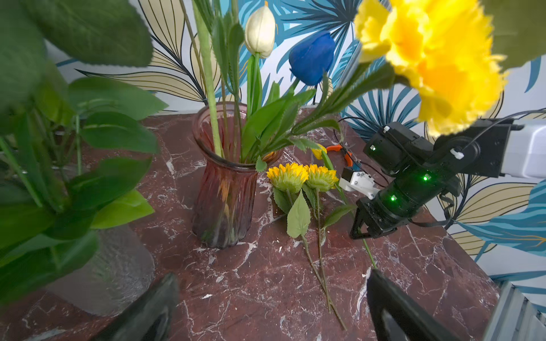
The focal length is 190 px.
- jaw alignment to the big leaf near (97, 94): left 129 mm; up 71 mm
- the vase near (224, 203) side-to-side offset: left 61 mm
- the vase near (224, 203) z distance from camera: 246 mm
